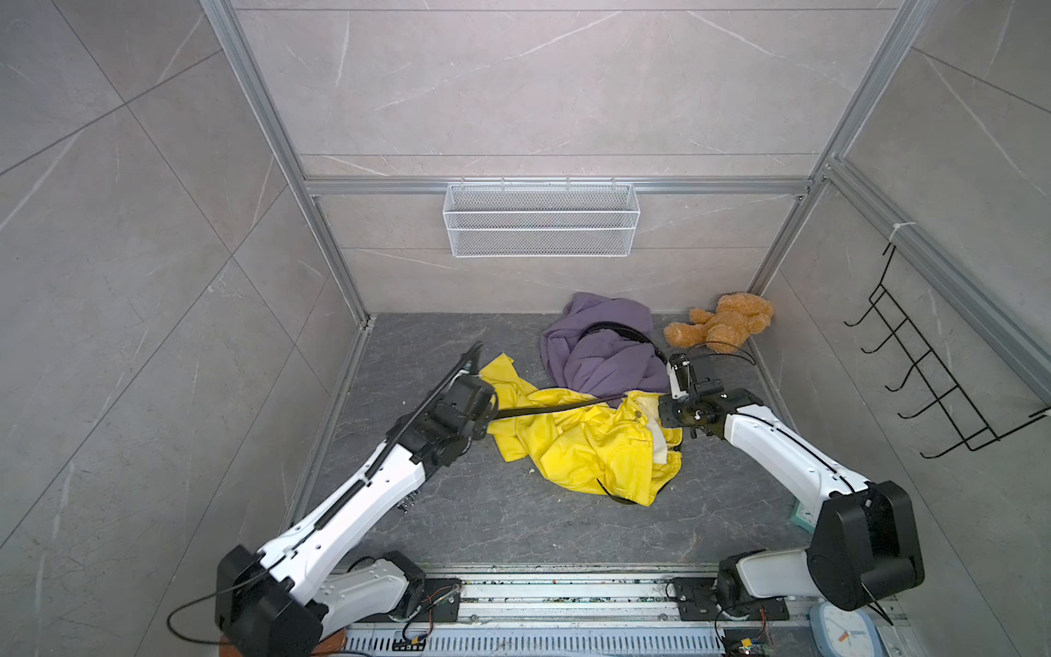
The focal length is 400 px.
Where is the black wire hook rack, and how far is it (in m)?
(886, 311), 0.786 m
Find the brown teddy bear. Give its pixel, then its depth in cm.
(737, 317), 110.9 cm
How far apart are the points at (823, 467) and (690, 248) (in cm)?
73.9
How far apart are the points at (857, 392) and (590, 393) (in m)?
0.56
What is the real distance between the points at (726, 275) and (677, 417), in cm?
59.1
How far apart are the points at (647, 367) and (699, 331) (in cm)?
22.8
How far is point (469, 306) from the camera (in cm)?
125.3
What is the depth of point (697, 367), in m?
0.69
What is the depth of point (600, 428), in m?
0.93
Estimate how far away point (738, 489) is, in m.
0.89
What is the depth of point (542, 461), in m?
0.84
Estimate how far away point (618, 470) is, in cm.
84.3
